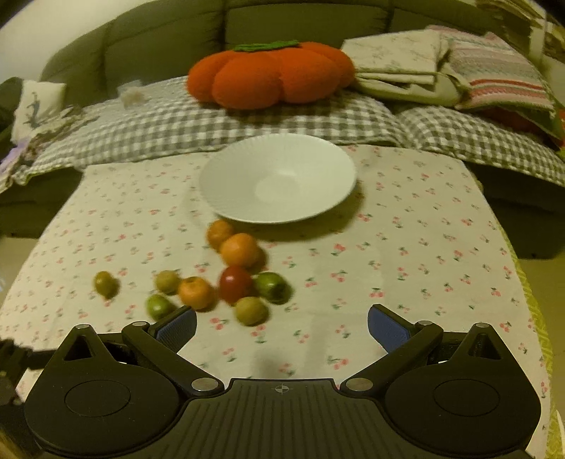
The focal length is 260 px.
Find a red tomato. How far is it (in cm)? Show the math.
Position in the image: (236, 282)
Opposite edges: (218, 290), (250, 276)
Apparent size = √((250 − 218)² + (290 − 276)²) = 35 px
Physical size ≈ 3.4 cm
Depth = focal length × physical size / apparent size = 260 × 3.4 / 35 = 25.3 cm
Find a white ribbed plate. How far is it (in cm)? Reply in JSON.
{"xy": [271, 177], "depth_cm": 39.0}
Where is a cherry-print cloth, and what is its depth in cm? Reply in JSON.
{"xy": [415, 241], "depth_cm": 29.6}
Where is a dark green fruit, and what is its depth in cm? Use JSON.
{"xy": [159, 306], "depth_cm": 23.6}
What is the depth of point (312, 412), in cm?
4.8
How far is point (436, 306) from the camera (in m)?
0.236
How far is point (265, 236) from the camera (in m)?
0.314
